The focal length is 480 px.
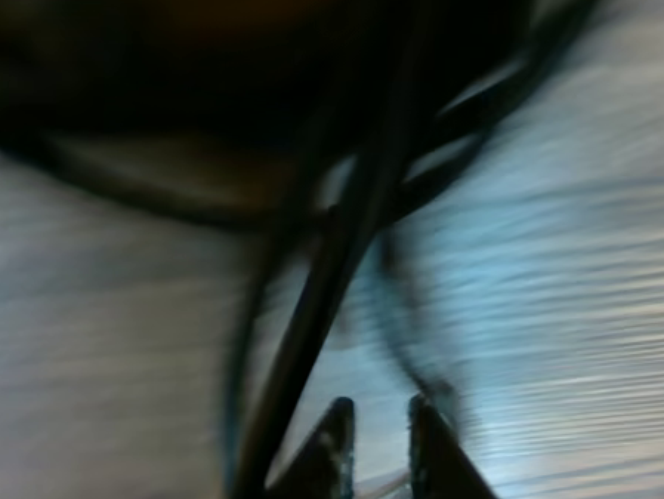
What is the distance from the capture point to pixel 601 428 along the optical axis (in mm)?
121

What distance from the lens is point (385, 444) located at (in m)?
0.130

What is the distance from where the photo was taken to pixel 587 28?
60 mm

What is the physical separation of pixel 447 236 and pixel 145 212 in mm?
51

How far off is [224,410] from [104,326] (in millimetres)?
36

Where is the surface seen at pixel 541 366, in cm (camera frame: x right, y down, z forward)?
(4.8, 2.7, 10.5)

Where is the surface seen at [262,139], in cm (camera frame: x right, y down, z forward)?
(-1.0, -1.6, 7.4)

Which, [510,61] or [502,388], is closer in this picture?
[510,61]

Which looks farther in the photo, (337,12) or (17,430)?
(17,430)

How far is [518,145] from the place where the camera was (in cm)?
7.1

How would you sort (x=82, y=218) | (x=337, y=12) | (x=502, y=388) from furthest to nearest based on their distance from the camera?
(x=502, y=388)
(x=82, y=218)
(x=337, y=12)

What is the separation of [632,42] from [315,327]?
7.4 cm

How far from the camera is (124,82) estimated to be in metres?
0.070

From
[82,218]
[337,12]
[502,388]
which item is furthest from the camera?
[502,388]

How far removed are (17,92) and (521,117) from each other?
7.2cm

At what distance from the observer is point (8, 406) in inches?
4.88

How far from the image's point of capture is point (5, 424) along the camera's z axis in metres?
0.130

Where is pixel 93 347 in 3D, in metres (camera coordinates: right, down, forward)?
(-0.050, 0.021, 0.108)

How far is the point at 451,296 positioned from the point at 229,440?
75mm

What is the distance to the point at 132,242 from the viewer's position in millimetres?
88

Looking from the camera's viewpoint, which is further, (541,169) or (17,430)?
(17,430)

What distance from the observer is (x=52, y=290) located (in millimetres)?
98

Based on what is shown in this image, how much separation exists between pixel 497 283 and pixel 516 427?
5.4 centimetres
